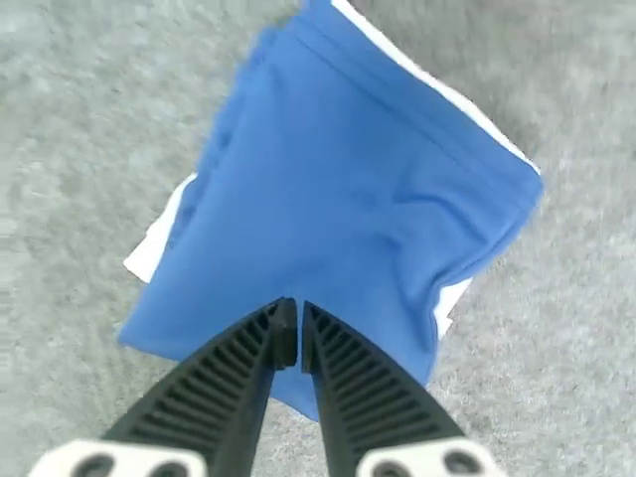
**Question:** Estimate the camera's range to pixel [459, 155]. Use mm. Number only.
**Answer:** 217

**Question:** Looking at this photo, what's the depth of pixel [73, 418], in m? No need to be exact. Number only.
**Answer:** 0.24

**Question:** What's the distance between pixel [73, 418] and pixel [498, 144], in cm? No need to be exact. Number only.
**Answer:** 26

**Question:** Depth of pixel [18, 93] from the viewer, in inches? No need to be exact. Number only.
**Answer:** 8

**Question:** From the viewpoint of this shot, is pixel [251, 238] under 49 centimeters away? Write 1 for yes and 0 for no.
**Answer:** 1

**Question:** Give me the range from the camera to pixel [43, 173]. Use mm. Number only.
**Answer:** 218

